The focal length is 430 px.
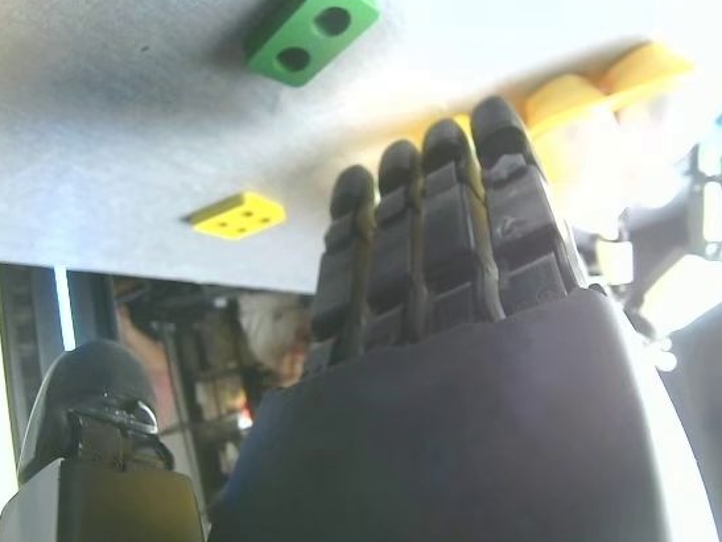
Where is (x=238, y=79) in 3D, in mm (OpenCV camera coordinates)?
(-46, -72, 166)

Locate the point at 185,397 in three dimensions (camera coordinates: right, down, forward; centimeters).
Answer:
(-59.4, 43.1, 148.7)

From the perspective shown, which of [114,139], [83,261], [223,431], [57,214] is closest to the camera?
[114,139]

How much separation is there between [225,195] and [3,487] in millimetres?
334

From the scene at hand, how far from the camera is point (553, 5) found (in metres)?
0.17

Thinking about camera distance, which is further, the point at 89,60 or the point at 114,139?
the point at 114,139

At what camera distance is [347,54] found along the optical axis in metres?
0.17

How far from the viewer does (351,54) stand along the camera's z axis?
168 mm

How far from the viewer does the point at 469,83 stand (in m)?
0.20

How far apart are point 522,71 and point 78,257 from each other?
0.915ft

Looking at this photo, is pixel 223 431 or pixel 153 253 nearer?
pixel 153 253

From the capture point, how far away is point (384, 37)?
16.4 centimetres

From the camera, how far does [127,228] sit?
259 millimetres

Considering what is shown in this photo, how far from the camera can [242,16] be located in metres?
0.14

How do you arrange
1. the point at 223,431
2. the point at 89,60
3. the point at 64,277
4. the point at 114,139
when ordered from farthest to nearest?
1. the point at 223,431
2. the point at 64,277
3. the point at 114,139
4. the point at 89,60

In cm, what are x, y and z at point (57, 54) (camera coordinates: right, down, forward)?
(-9.2, -6.6, 13.5)

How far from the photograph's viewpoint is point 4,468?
367mm

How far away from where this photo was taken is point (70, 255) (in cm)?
27.3

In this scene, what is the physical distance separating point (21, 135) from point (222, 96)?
7.4cm

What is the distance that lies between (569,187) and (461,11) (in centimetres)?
10.3

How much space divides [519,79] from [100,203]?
0.715 ft

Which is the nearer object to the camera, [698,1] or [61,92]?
[61,92]

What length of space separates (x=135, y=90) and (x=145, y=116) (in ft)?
0.05
